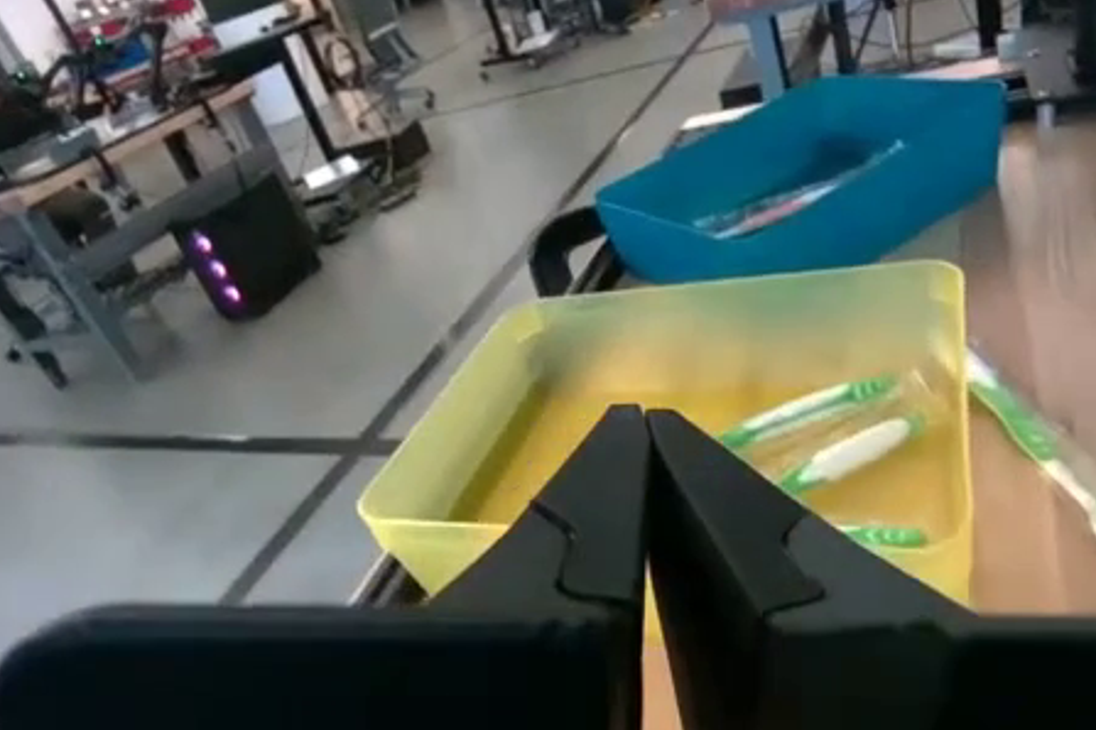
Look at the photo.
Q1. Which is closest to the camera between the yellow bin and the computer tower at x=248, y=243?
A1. Of the yellow bin and the computer tower at x=248, y=243, the lower depth value goes to the yellow bin.

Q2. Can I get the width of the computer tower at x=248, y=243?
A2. The real width of the computer tower at x=248, y=243 is roughly 0.54m.

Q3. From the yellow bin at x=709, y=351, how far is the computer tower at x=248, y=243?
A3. Measured point to point, the yellow bin at x=709, y=351 and the computer tower at x=248, y=243 are 3.24m apart.

